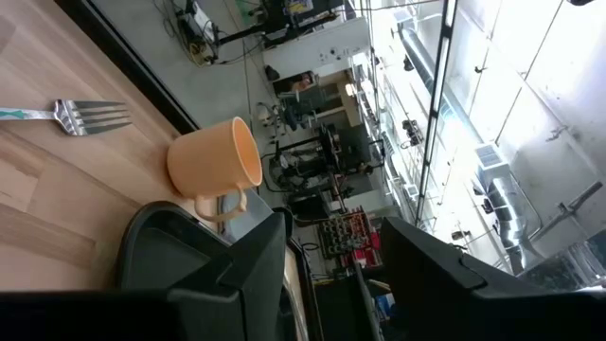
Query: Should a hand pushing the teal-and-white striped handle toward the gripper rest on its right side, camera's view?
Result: no
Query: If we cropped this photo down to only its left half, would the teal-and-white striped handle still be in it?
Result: yes
